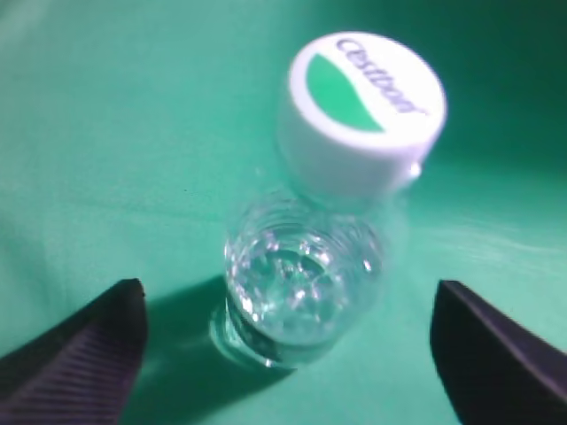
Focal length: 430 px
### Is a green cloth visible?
Yes

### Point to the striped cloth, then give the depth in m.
I can't answer that: there isn't a striped cloth in the photo.

